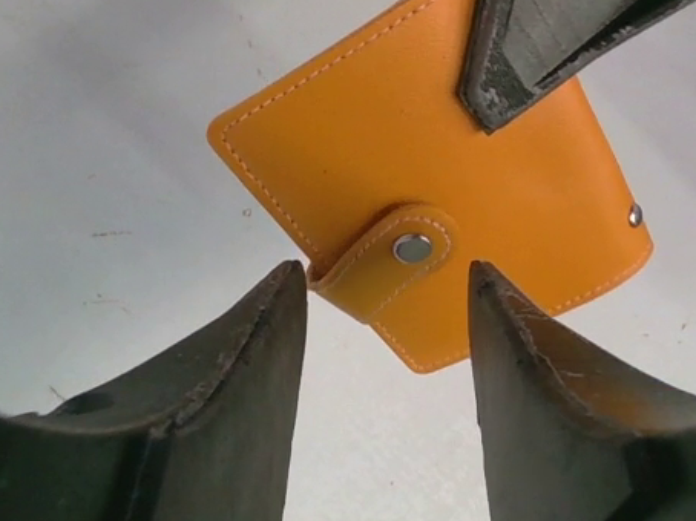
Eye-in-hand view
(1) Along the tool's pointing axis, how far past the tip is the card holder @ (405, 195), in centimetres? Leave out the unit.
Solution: 2.2
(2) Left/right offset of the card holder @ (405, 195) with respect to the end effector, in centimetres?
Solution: right: 0.5
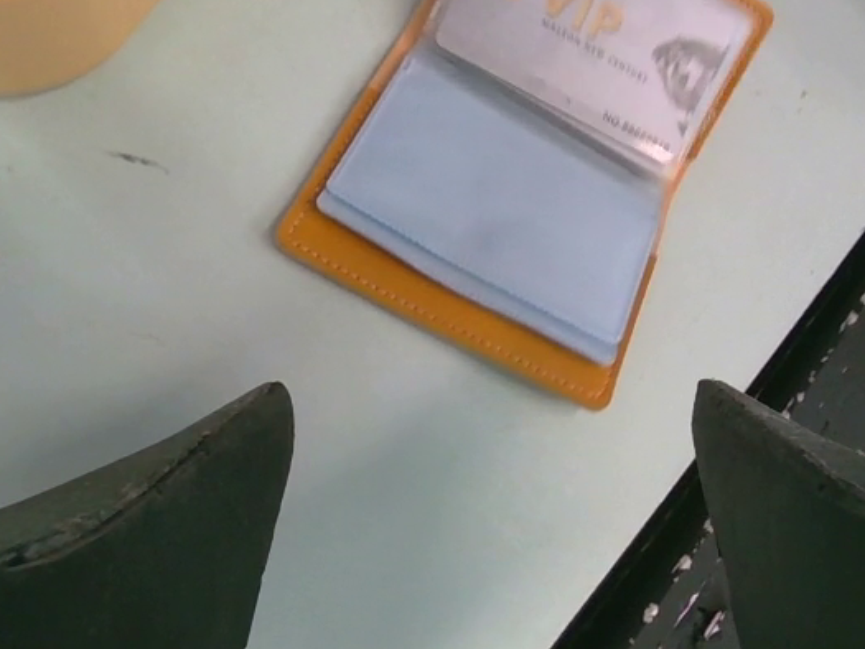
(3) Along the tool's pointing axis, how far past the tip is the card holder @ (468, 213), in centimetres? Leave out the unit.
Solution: 7.2
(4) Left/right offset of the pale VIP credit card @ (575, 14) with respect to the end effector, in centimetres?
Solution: right: 2.7
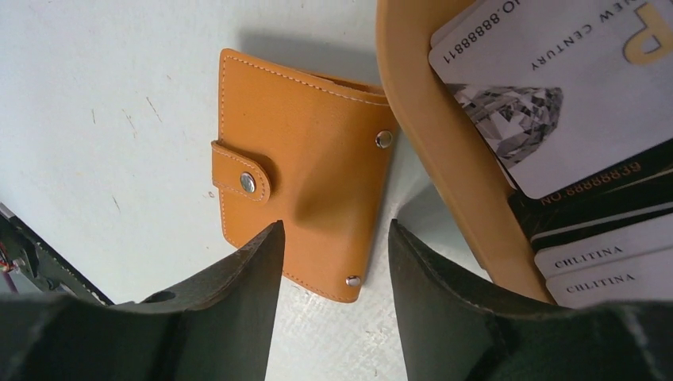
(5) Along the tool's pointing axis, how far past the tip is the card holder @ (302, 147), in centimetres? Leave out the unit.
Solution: 1.7
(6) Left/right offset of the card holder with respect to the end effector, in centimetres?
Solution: left: 1.3
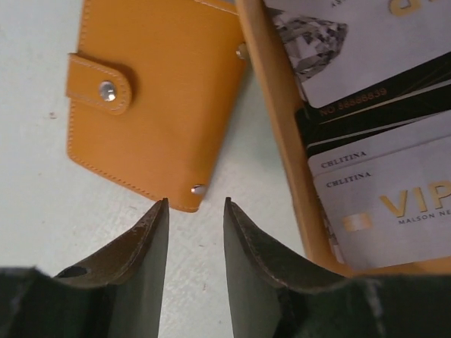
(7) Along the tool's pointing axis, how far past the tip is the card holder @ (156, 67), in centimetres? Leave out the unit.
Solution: 4.8
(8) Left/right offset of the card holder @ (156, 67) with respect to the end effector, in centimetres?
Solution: left: 1.7
